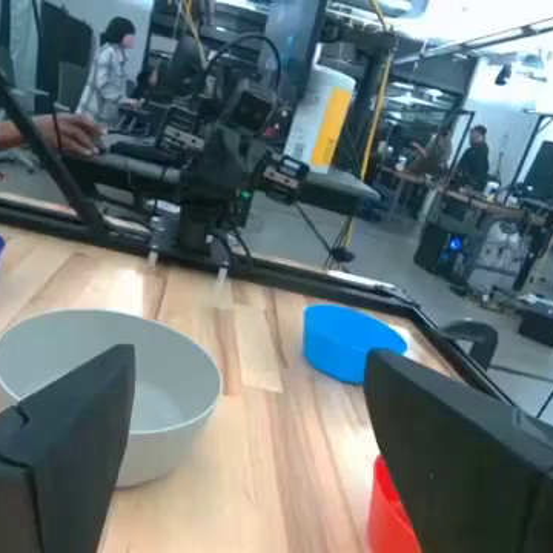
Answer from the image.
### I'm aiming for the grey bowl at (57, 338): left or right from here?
left

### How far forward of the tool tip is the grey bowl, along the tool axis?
around 25.9 centimeters

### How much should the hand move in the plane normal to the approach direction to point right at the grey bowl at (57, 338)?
left 13.3 centimeters; down 12.8 centimeters

